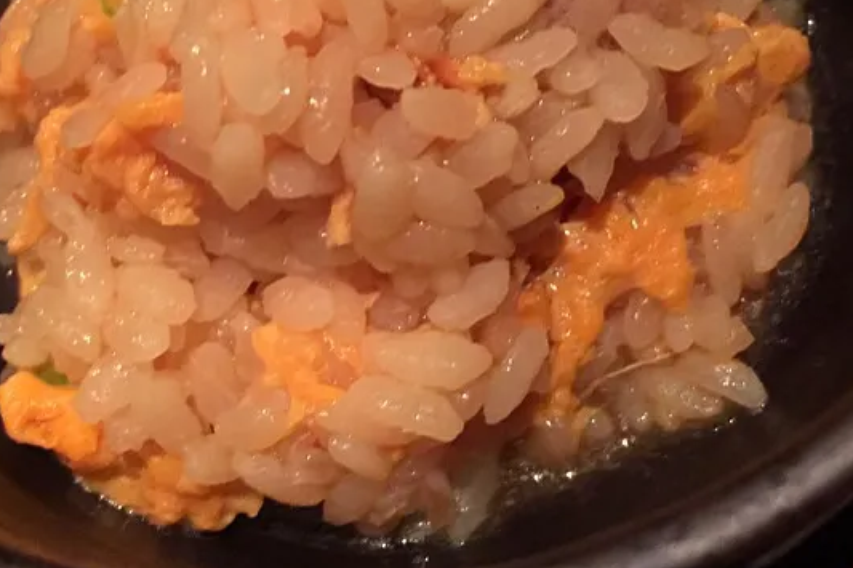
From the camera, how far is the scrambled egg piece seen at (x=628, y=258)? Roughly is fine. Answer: 16 cm
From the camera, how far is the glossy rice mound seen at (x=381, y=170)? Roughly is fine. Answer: 15 cm
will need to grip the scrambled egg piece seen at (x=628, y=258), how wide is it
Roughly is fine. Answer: 1 cm
